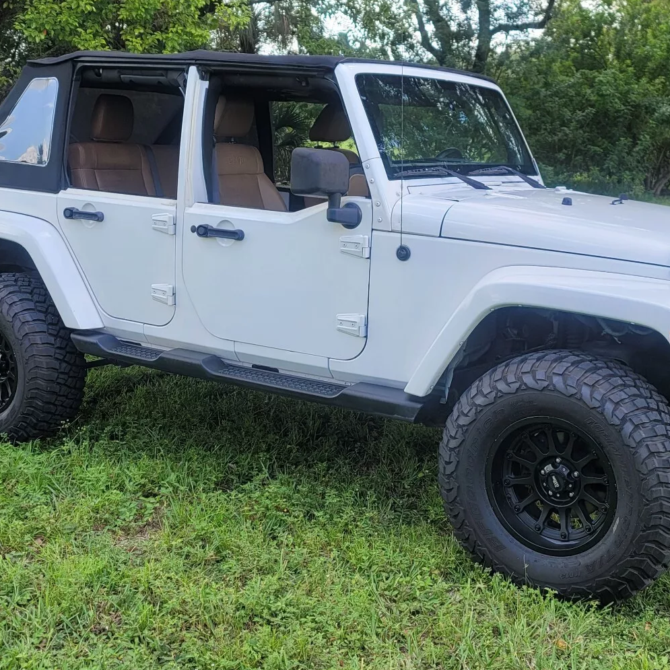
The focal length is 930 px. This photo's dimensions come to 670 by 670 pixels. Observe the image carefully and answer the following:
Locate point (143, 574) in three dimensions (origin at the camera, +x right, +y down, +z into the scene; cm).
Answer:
(-70, 87, 351)

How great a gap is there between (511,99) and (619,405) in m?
13.3

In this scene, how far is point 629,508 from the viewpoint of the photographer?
10.3 feet

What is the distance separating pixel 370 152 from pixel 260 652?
76.4 inches

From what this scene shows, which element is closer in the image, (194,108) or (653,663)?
(653,663)

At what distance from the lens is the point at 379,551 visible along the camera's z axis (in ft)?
12.2

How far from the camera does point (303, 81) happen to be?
404 cm

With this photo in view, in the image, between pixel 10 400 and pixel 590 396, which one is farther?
pixel 10 400

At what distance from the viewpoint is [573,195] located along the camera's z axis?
422cm

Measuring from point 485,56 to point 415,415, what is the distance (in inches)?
651

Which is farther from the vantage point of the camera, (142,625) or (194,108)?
(194,108)

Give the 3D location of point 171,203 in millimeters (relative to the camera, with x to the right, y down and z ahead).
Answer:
(-761, -617, 4346)

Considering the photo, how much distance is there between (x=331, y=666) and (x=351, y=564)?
657mm

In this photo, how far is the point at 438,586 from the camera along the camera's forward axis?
3463 mm

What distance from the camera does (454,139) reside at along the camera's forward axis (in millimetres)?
4283

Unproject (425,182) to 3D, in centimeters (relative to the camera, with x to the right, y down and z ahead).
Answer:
(39, -65, 392)

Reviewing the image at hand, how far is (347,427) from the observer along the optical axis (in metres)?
5.19

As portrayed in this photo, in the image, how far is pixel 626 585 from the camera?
10.6ft

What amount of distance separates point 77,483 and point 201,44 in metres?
6.94

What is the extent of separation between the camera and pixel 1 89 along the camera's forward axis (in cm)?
1125

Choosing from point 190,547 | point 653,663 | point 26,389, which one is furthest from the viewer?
point 26,389

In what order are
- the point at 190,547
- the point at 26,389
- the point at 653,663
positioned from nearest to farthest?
the point at 653,663
the point at 190,547
the point at 26,389

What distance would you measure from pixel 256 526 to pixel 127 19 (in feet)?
24.6
